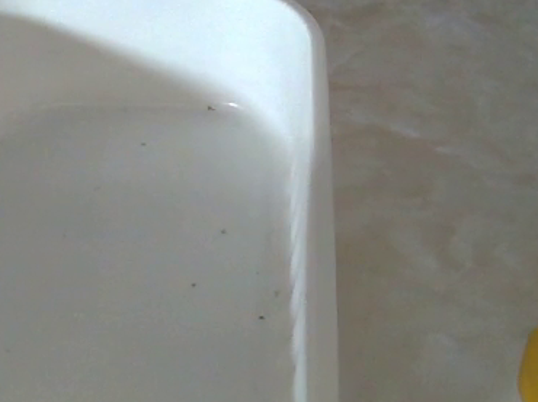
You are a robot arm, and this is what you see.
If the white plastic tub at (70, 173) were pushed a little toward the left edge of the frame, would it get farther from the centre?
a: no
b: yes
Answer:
b
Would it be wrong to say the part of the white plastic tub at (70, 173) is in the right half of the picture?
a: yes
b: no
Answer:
a
